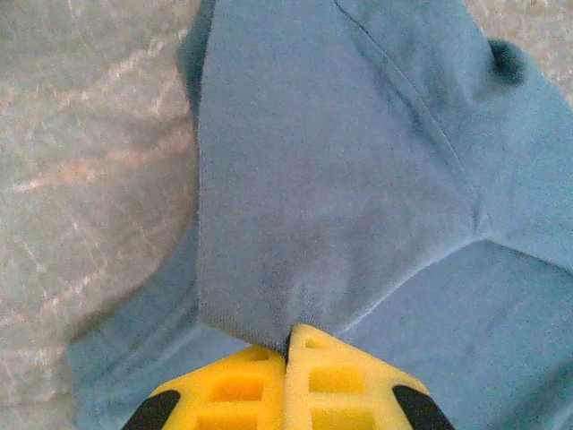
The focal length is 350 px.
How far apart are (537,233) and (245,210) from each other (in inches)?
7.78

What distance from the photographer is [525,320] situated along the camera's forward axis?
252 millimetres

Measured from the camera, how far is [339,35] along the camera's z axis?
17.3cm

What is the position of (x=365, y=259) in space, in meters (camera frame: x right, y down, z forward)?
(0.045, 0.023, 0.191)

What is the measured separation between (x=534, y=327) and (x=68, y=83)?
0.327 meters

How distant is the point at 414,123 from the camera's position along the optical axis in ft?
0.633

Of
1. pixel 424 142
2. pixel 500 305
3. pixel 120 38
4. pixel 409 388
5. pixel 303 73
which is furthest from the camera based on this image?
pixel 500 305

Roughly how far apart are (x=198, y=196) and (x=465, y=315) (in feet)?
0.617

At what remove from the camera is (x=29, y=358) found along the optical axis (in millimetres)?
163

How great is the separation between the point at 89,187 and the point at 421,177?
0.554ft

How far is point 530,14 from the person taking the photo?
20.8cm

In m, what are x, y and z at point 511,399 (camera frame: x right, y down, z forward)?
(0.169, 0.135, 0.257)

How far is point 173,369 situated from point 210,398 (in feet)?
0.417

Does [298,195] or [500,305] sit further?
[500,305]

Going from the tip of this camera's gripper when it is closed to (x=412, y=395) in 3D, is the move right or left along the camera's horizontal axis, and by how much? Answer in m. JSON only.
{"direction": "right", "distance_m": 0.021}

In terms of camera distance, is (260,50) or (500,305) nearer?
(260,50)

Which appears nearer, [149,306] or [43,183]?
[43,183]

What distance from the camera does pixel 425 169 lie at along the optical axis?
0.647ft

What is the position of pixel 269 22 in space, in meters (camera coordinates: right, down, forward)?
(-0.006, -0.090, 0.162)

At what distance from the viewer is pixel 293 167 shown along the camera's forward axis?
0.576 feet

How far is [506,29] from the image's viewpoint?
206 mm

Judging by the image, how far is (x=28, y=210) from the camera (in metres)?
0.151

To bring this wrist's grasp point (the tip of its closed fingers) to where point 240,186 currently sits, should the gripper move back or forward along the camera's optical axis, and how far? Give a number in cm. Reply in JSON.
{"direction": "forward", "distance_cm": 7.5}

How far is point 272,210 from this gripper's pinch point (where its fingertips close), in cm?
8.8

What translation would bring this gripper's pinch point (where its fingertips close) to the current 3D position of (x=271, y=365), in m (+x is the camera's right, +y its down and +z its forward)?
(-0.003, -0.004, -0.021)

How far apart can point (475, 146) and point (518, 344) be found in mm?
154

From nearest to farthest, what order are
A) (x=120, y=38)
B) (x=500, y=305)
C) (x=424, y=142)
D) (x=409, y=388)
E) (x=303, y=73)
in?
(x=409, y=388) → (x=120, y=38) → (x=303, y=73) → (x=424, y=142) → (x=500, y=305)
